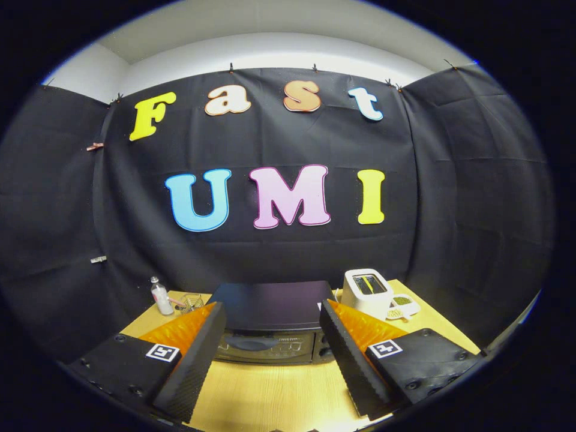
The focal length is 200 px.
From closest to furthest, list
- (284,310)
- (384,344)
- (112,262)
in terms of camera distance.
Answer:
(384,344)
(284,310)
(112,262)

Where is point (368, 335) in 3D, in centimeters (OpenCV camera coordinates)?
(4.7, 7.4, 8.2)

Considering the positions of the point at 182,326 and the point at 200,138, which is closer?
the point at 182,326

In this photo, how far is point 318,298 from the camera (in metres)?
0.431

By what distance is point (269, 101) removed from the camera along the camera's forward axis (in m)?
0.846

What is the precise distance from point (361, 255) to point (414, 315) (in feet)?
1.596

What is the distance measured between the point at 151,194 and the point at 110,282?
603 mm

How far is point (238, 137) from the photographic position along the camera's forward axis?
2.771ft

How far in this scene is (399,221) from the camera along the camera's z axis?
977 mm

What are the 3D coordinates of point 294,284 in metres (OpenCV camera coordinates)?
(0.022, 0.216, 0.517)

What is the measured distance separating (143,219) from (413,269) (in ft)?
5.025

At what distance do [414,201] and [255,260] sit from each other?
0.975 meters

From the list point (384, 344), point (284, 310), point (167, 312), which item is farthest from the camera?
point (167, 312)

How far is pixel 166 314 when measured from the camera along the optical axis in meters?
0.541

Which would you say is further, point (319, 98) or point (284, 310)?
point (319, 98)

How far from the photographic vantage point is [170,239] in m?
0.808

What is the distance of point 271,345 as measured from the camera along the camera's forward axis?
12.10 inches

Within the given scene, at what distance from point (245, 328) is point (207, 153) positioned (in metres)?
0.837

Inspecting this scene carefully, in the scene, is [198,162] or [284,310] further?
[198,162]

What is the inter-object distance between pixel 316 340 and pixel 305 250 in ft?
1.952

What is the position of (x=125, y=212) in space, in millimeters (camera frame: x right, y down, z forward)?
(-821, -31, 748)

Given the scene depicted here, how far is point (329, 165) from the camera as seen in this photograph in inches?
35.86

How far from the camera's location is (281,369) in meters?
0.345
